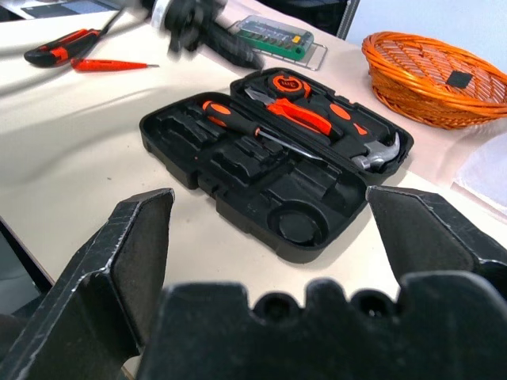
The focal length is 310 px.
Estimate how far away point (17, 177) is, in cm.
29.4
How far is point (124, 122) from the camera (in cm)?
38.0
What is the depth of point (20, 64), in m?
0.427
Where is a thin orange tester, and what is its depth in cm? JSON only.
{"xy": [111, 65], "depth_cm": 45.1}
